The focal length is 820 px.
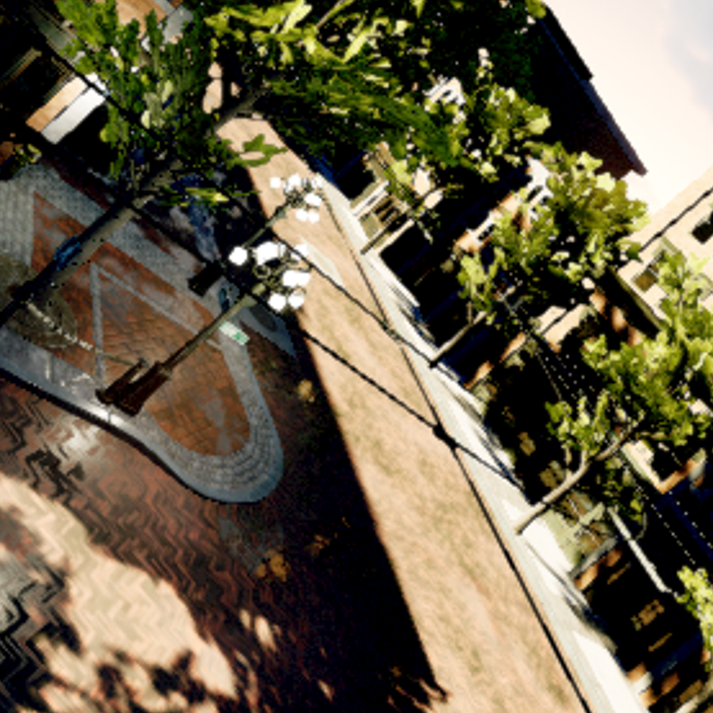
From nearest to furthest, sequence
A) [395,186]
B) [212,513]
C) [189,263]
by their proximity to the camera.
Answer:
[212,513]
[189,263]
[395,186]

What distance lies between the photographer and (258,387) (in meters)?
17.9

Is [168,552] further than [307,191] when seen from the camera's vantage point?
No

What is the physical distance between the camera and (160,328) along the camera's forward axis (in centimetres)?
1621

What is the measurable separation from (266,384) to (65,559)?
850cm

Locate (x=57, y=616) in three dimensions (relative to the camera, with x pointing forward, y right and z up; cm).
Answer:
(989, -309, -267)

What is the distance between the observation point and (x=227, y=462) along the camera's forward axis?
15.0 metres

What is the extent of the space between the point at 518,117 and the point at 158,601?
2693 cm

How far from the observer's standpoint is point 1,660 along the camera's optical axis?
899cm

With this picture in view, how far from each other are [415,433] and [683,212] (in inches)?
609

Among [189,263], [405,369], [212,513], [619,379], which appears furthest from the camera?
[405,369]

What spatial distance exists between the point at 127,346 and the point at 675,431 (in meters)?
15.6

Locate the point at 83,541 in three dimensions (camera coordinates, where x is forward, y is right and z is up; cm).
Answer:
(1098, -318, -212)

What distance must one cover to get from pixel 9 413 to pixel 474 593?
488 inches

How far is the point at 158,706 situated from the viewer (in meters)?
10.2

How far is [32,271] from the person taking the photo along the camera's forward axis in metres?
13.9

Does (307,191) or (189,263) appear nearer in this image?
(307,191)

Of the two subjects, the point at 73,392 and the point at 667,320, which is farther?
the point at 667,320

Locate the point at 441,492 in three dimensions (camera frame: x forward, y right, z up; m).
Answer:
(23.37, 2.50, -3.60)

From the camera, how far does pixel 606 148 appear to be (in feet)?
161

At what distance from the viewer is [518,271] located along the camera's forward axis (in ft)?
98.3

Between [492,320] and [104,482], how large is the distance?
82.7 feet

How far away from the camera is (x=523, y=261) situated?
29866 mm
